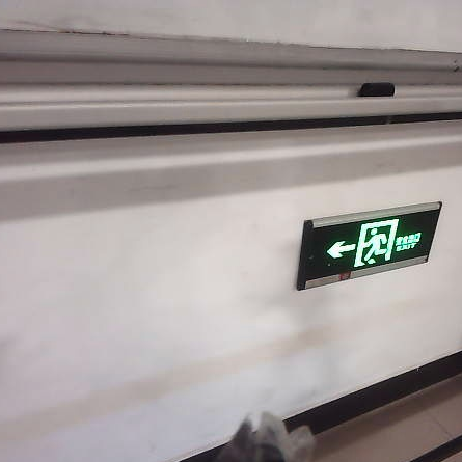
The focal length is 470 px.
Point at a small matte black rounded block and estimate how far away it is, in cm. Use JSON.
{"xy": [378, 90], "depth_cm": 45.0}
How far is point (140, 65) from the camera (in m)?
0.359
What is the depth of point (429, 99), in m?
0.457
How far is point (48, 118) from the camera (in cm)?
31.0
